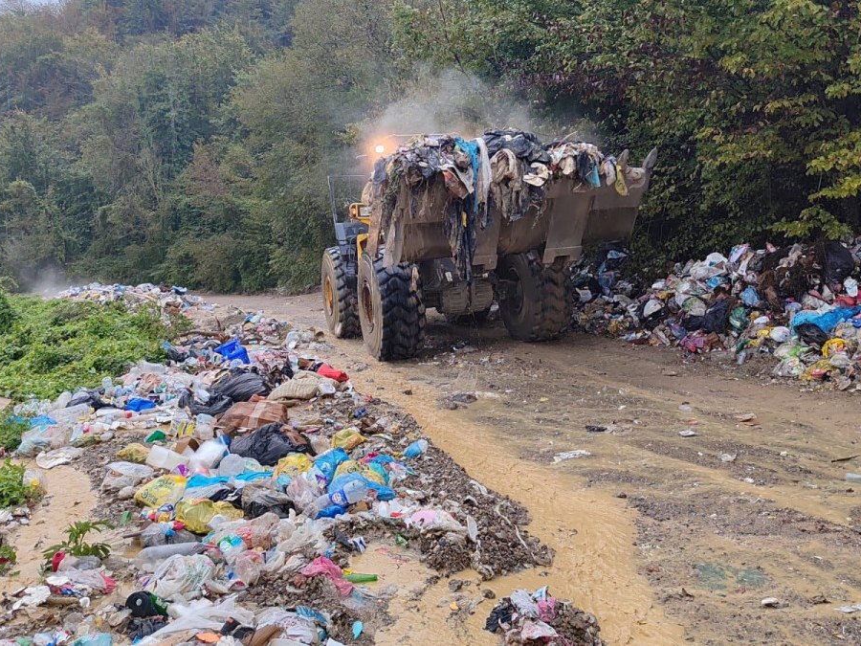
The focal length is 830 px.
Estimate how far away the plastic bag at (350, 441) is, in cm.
662.9
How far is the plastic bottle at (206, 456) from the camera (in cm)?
623.8
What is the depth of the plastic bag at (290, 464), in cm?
588.3
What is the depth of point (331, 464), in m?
5.963
